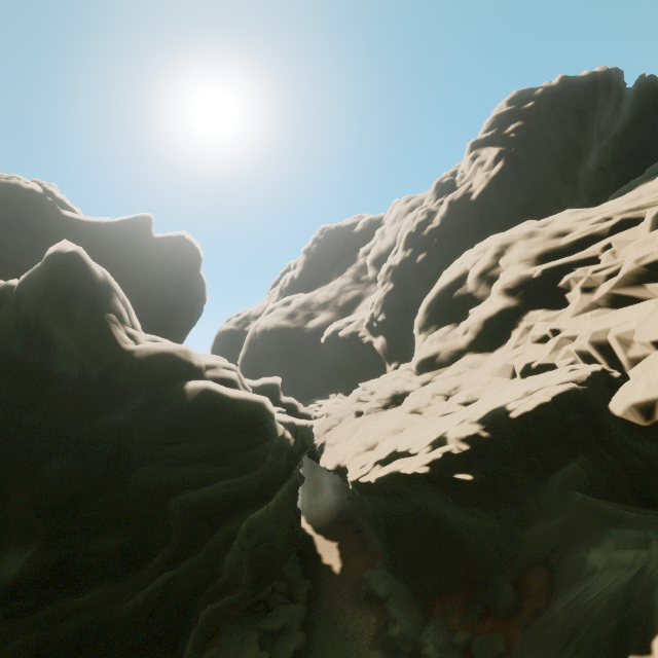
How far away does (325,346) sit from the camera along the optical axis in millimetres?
66062

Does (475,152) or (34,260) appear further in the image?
(475,152)

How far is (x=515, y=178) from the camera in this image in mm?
40000

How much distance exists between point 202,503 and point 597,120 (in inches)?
2514

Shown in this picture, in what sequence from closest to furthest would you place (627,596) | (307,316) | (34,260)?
(627,596) → (34,260) → (307,316)

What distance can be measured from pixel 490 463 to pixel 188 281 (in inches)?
1543

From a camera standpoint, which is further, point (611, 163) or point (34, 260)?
point (611, 163)

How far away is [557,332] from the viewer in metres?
17.5

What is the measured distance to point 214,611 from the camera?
18547mm

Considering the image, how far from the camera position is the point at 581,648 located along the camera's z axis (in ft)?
29.8

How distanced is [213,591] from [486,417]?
12353 millimetres

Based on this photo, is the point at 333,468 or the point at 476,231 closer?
the point at 333,468

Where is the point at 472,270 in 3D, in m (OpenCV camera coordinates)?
(11.63, -4.71, 26.67)

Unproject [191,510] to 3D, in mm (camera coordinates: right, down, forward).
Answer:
(-3735, 4938, 8953)

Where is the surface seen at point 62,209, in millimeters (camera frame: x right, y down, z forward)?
(-30157, -13539, 37188)

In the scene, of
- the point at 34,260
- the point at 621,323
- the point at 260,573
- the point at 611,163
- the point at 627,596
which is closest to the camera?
the point at 627,596

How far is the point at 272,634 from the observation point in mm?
19766

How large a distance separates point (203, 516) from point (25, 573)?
164 inches

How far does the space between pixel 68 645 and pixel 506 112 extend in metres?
63.1

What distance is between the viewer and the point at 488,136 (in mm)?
46531

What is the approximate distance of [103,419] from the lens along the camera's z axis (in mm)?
6746

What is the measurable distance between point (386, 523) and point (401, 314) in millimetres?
35149

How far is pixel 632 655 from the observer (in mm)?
7586
